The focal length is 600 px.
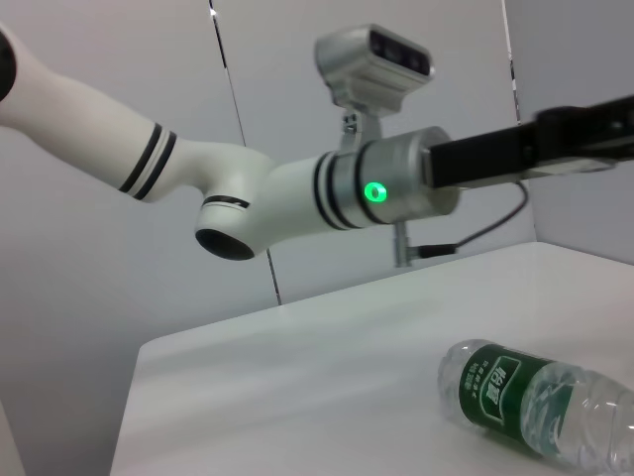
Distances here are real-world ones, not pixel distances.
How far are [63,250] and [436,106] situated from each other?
545 millimetres

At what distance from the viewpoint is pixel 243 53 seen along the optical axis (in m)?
0.80

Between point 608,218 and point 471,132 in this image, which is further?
point 471,132

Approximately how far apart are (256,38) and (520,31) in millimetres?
361

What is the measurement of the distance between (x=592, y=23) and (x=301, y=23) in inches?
14.04

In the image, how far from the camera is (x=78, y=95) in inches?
18.41

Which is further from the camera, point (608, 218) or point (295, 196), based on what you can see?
point (608, 218)

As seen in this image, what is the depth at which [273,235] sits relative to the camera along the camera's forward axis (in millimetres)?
501

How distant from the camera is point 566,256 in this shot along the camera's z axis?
2.686ft

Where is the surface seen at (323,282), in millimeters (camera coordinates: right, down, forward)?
(0, 62, 877)

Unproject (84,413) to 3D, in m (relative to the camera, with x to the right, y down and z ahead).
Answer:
(-0.330, 0.239, 0.837)

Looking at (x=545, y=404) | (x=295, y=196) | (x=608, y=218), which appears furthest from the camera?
(x=608, y=218)

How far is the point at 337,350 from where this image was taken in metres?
0.65

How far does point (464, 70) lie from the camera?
85.8 cm

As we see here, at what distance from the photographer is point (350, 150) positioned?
0.45 m

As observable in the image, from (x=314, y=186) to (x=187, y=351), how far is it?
14.61 inches

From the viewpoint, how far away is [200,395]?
604 mm

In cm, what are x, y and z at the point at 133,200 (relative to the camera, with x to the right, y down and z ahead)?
(-25.3, -5.2, 80.1)

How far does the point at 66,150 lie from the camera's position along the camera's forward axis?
472mm

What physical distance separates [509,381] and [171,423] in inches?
12.45

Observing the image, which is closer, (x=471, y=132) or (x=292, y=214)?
(x=292, y=214)

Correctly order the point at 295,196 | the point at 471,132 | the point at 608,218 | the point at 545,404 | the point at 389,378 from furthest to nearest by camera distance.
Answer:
the point at 471,132 → the point at 608,218 → the point at 389,378 → the point at 295,196 → the point at 545,404

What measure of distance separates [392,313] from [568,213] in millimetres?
301
